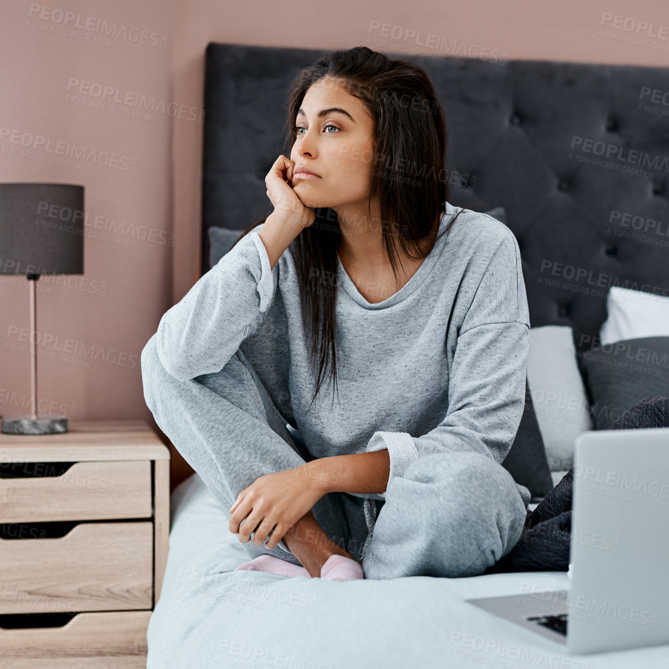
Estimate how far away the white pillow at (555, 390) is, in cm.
192.1
